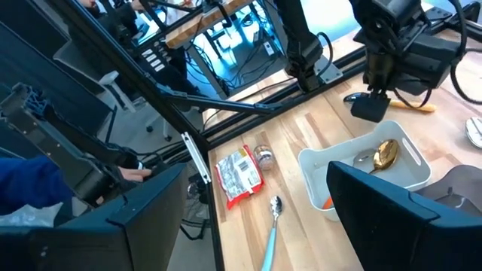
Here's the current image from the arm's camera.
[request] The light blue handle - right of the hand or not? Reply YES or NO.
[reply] YES
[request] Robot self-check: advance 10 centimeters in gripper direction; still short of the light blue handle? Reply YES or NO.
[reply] YES
